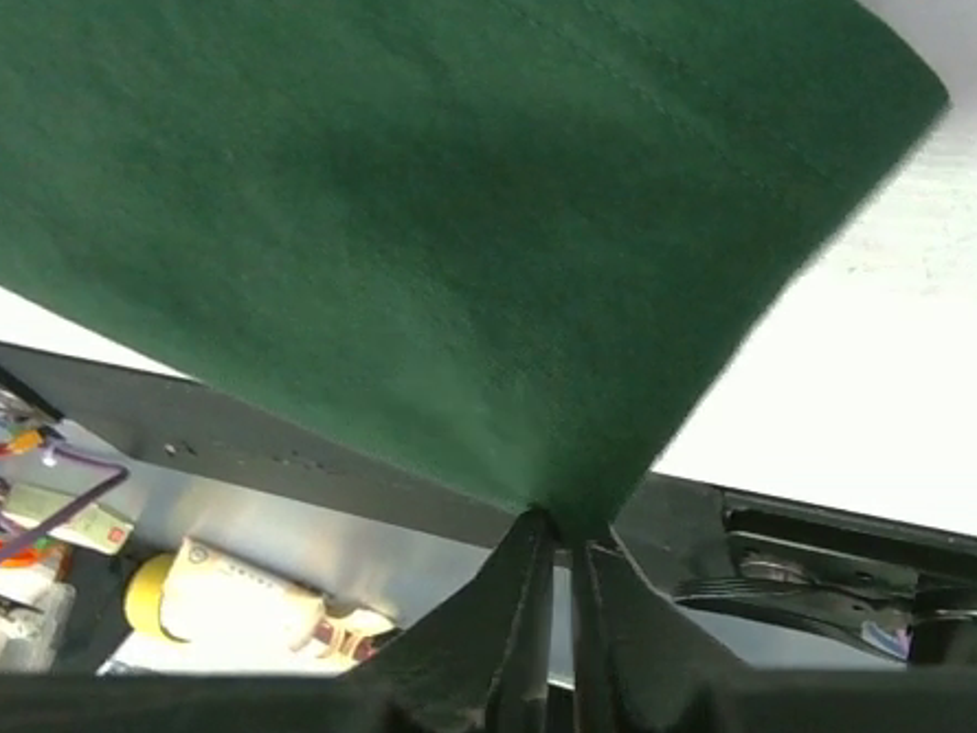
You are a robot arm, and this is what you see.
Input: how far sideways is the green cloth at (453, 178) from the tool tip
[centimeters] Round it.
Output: Left: 2 centimetres
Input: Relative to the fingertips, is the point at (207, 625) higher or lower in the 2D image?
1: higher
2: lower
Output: 2
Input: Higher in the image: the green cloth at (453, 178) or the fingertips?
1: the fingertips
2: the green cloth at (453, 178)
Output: 2
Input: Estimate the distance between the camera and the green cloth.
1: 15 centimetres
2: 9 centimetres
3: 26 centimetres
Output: 1
